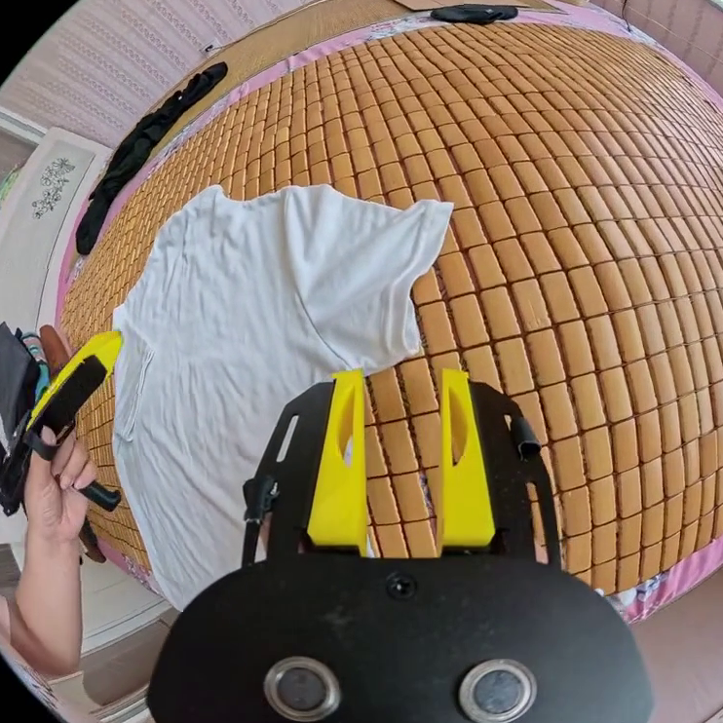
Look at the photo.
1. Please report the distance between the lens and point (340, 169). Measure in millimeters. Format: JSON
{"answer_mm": 220}
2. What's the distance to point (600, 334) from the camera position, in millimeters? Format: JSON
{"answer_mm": 131}
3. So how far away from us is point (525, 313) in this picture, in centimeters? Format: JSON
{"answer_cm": 15.2}
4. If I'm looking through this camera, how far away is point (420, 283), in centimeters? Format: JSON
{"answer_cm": 18.1}
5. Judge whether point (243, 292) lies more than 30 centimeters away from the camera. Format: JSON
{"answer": false}
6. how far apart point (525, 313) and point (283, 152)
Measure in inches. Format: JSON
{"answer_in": 12.0}
